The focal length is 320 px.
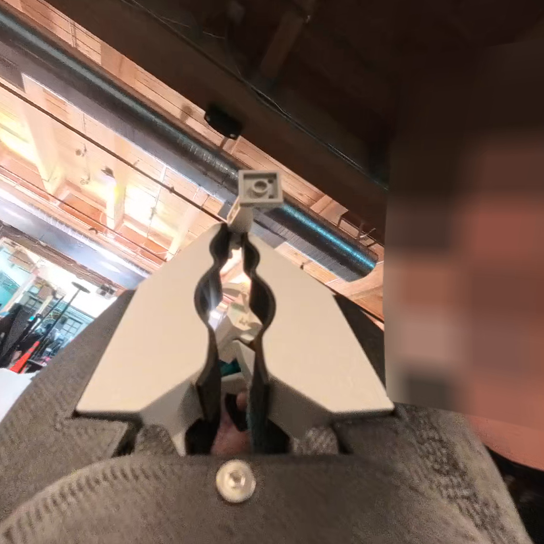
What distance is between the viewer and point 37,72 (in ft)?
7.63

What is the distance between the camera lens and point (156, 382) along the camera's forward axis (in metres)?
0.07

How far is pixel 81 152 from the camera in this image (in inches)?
172.14

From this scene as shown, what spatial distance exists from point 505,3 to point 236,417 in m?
2.66

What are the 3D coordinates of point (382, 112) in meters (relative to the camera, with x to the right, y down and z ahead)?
(0.848, -1.277, 2.600)

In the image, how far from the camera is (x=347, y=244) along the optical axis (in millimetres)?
3103

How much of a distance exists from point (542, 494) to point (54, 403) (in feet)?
1.01

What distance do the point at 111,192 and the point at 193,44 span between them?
9.413 ft

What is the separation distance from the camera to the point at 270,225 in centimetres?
302.5

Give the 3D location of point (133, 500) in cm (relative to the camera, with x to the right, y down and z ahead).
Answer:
(-2.1, 3.4, 4.7)

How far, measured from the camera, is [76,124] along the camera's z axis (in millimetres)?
3989

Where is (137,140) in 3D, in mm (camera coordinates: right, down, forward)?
(-1171, -1144, 2609)

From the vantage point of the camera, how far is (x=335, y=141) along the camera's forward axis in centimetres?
271.7

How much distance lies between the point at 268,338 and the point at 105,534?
4.8 cm

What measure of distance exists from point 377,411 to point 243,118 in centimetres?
267.0

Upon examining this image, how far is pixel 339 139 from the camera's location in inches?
107.75

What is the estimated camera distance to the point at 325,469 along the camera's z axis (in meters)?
0.05
